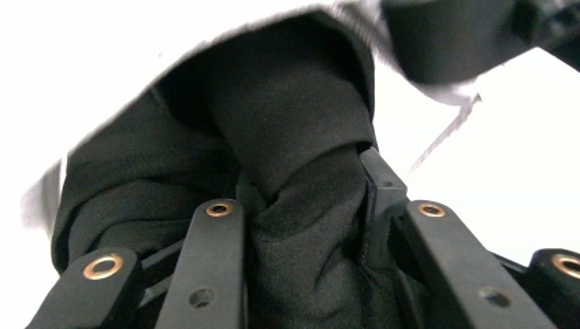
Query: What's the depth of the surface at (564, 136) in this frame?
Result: I'd estimate 26.0 centimetres.
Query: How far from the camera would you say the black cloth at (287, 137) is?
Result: Close to 7.5 centimetres.
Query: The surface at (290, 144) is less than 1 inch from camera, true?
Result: Nope
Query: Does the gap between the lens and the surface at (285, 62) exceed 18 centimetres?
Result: Nope
